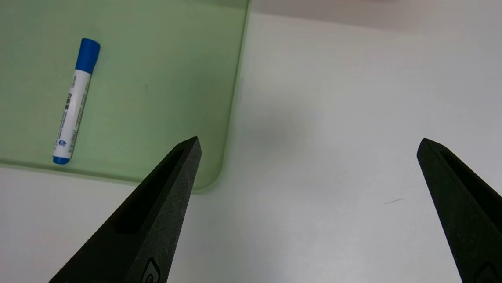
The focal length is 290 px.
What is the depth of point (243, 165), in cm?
33.1
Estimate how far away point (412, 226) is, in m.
0.328
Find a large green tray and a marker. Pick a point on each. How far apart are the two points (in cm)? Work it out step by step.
Large green tray: at (163, 84), depth ≈ 33.6 cm
Marker: at (88, 52), depth ≈ 32.4 cm
Offset in the image plane ≈ 8.8 cm
Depth offset = 33.6 - 32.4 = 1.2 cm
Straight-line distance = sqrt(offset in the image plane^2 + depth offset^2) = sqrt(8.8^2 + 1.2^2) = 8.9 cm
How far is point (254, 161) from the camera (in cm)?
33.2
